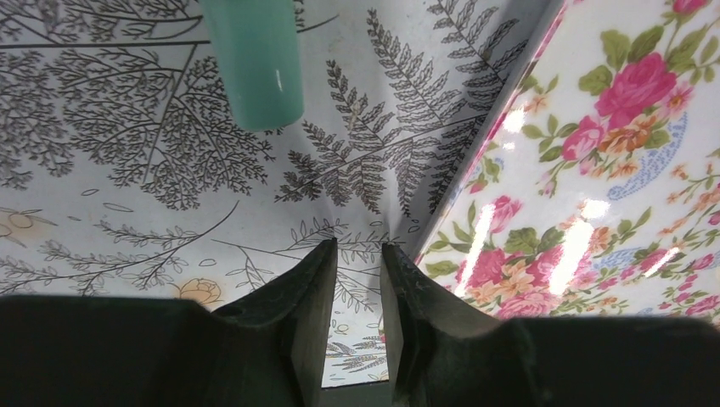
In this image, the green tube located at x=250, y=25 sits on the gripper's left.
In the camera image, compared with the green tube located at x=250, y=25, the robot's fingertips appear lower.
